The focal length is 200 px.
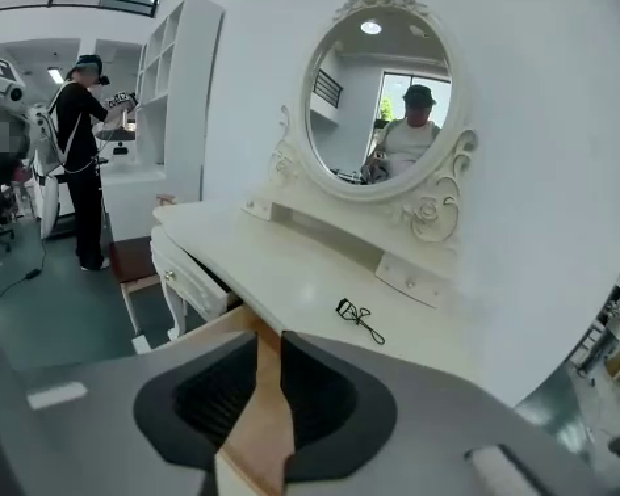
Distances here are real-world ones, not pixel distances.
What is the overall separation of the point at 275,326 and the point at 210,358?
0.971 feet

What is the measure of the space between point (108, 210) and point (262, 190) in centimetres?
99.6

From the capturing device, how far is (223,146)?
1.023 m

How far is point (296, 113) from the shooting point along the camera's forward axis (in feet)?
2.166

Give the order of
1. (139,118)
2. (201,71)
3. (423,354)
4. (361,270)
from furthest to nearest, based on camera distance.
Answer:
(139,118) → (201,71) → (361,270) → (423,354)

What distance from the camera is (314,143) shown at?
710 millimetres

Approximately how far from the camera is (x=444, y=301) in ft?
1.546

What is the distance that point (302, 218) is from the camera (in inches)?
30.33

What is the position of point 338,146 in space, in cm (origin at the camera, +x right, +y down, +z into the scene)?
(11.5, -37.8, 70.1)

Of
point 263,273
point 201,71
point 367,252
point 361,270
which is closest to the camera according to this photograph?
point 263,273

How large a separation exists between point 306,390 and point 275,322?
281 mm

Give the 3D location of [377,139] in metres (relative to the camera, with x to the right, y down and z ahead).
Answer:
(0.243, -0.366, 0.631)

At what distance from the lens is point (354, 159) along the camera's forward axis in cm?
68.2

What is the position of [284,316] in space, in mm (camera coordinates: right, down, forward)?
(-45, 128, 356)

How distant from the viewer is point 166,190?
105.4 centimetres

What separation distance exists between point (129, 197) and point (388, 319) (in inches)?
55.07

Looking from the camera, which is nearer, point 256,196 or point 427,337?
point 427,337

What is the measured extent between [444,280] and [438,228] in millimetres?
148

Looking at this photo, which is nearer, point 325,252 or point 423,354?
point 423,354

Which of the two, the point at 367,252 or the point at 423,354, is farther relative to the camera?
the point at 367,252

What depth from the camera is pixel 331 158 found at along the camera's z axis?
71.7 cm

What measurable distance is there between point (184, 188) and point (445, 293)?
1487 mm

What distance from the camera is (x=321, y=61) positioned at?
600 mm
